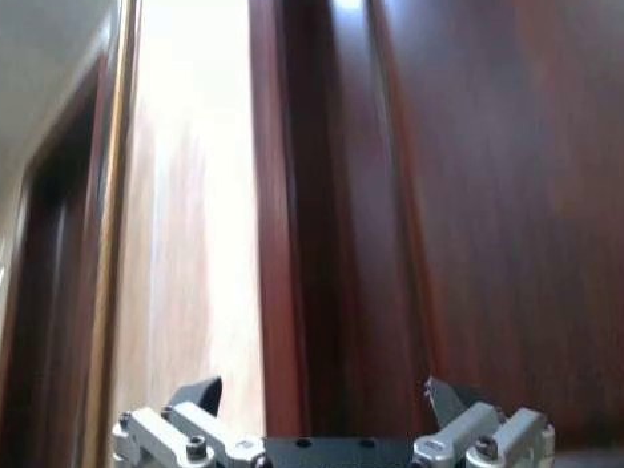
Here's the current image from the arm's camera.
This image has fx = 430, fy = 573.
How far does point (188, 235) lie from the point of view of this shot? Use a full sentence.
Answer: The estimated depth of point (188, 235) from the camera is 90.5 cm.
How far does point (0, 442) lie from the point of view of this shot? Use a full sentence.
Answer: The estimated depth of point (0, 442) from the camera is 147.7 cm.
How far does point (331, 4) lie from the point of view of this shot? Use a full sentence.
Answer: The estimated depth of point (331, 4) from the camera is 84.7 cm.
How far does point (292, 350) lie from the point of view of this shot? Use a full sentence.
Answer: The estimated depth of point (292, 350) from the camera is 60.3 cm.
